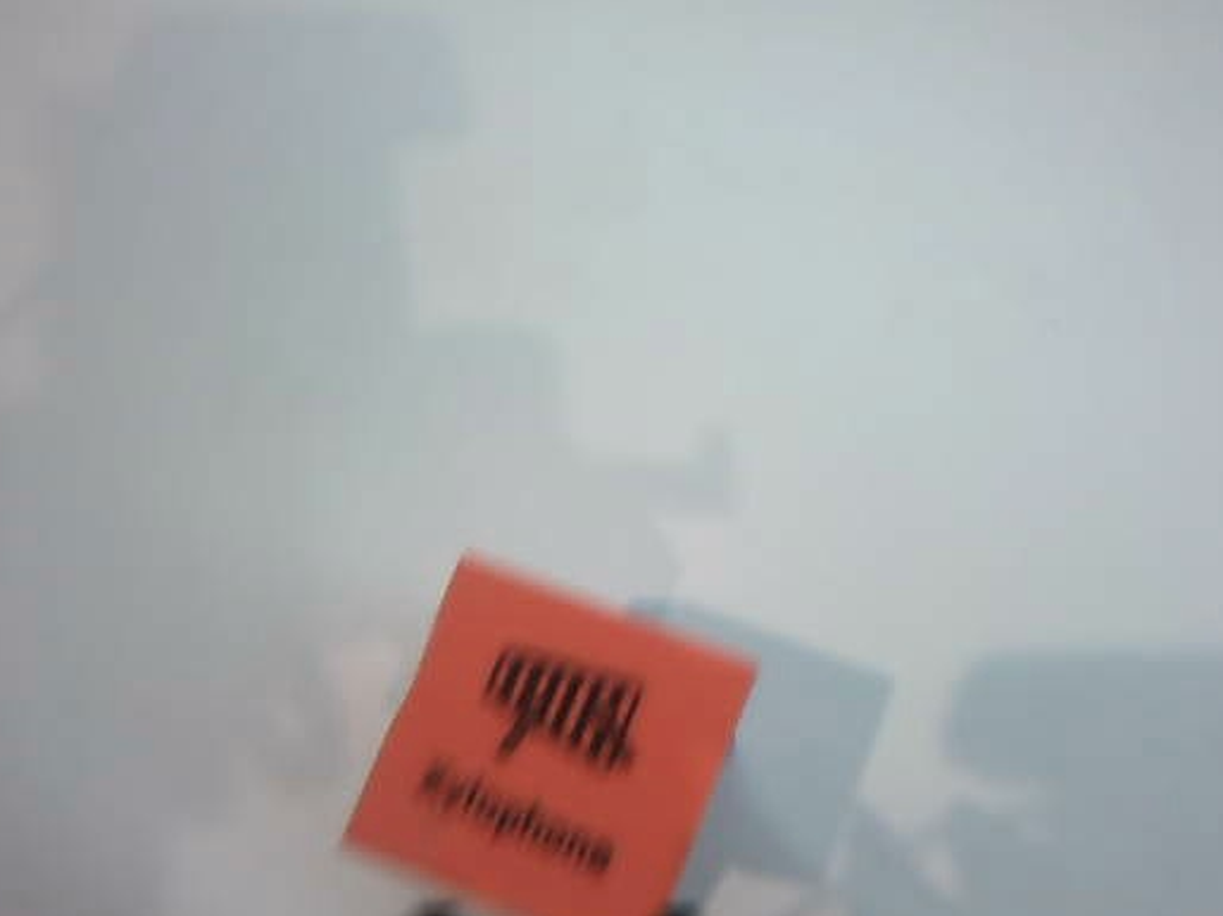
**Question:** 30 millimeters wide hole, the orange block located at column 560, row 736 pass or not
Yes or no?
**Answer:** No

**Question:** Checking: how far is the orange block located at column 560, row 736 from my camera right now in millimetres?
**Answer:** 165 millimeters

